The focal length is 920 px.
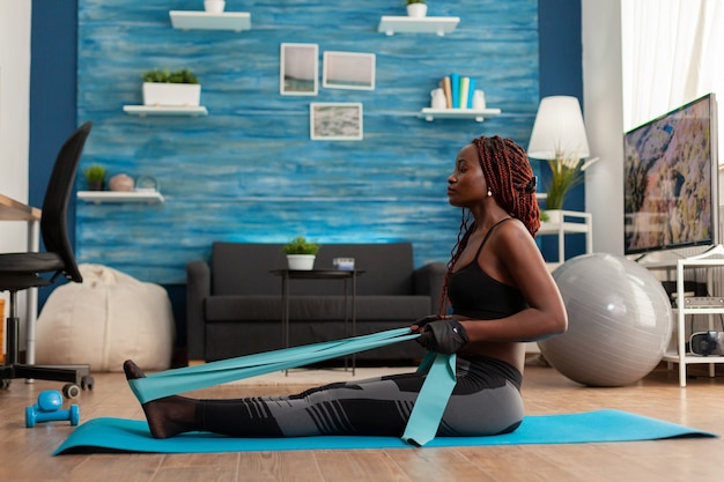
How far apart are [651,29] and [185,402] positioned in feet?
14.5

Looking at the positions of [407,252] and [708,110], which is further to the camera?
[407,252]

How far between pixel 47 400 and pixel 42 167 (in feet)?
12.2

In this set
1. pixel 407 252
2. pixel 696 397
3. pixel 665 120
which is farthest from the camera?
pixel 407 252

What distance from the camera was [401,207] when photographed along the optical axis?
6.57m

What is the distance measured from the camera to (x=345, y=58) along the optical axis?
6.56 meters

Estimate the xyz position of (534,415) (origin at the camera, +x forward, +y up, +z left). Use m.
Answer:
(3.11, -0.59, -0.58)

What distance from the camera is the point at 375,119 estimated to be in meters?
6.58

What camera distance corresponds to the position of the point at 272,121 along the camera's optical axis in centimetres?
652

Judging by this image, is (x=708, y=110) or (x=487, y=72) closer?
(x=708, y=110)

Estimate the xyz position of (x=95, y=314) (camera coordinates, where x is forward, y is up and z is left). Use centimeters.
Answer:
(558, -45, 161)

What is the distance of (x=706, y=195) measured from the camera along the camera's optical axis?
14.6 feet

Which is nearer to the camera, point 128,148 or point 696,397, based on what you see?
point 696,397

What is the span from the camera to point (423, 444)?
7.64ft

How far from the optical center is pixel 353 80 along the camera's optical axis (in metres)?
6.57

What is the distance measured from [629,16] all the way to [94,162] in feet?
12.3

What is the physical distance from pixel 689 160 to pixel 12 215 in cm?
333

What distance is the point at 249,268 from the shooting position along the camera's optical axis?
620 cm

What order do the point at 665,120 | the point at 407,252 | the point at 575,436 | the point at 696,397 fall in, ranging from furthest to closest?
the point at 407,252 → the point at 665,120 → the point at 696,397 → the point at 575,436

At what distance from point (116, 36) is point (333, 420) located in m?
4.77

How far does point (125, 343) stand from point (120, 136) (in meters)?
1.61

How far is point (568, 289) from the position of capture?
4.27 meters

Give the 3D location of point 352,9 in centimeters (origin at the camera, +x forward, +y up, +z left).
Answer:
(660, 165, 7)
